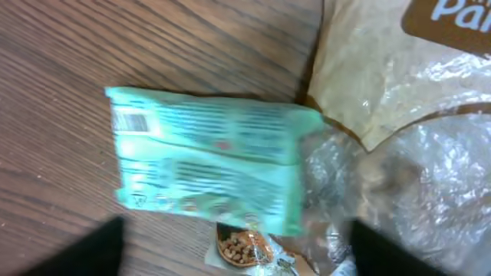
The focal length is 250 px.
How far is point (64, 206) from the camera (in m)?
0.192
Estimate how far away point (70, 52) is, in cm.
15.6
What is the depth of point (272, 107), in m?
0.129
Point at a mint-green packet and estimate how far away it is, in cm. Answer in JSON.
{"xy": [209, 149], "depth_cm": 13.3}
